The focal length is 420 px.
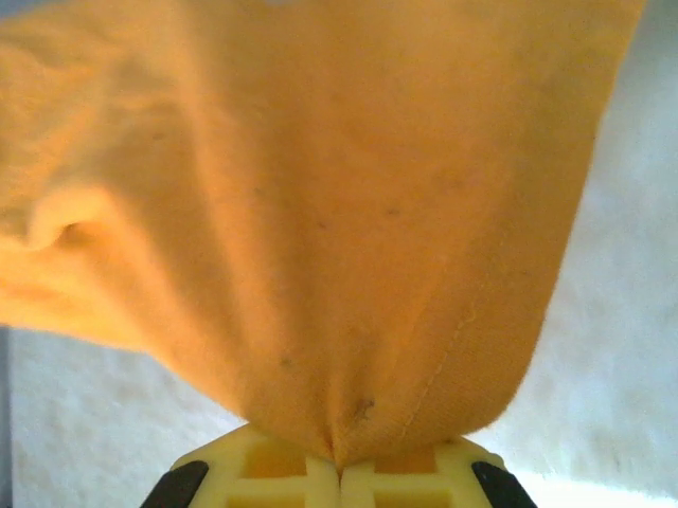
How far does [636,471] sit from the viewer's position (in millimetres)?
238

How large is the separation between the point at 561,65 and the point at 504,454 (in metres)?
0.24

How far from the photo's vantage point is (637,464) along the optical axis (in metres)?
0.24

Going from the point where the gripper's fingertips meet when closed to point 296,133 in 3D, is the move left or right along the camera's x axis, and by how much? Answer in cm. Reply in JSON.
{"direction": "left", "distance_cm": 2.4}

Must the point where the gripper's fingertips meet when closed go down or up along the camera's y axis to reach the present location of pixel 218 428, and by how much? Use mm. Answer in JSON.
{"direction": "down", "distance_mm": 128}

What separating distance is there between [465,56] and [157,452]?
1.533 feet

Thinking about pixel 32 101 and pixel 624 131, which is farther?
pixel 32 101

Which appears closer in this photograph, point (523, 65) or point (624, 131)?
point (523, 65)

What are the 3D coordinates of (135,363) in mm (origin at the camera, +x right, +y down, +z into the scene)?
(-228, 117, 462)

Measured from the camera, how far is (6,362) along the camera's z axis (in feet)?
2.00

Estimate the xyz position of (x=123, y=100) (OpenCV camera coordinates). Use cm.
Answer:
(-14.0, -10.3, 26.8)

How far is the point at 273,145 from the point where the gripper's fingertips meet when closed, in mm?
158

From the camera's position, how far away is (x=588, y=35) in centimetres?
21.7

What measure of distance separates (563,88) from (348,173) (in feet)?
0.38

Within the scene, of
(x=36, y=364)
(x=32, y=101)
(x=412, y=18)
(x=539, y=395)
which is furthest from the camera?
(x=36, y=364)

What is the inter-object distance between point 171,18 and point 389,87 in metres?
0.16

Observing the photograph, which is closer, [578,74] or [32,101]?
[578,74]

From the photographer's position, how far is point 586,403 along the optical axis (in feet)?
0.82

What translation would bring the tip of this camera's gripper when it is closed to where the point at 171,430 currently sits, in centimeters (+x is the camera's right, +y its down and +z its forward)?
(-17.6, 14.4, 33.9)

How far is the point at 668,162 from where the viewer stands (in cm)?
23.3

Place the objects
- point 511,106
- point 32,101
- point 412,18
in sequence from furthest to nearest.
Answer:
point 32,101 > point 412,18 > point 511,106

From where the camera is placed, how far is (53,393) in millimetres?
547

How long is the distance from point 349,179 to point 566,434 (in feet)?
0.68

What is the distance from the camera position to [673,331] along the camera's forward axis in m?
0.23

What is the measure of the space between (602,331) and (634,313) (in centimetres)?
2.0

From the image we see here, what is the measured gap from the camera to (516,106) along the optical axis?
0.669ft

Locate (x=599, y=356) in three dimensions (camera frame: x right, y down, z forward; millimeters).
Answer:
(156, 59, 248)
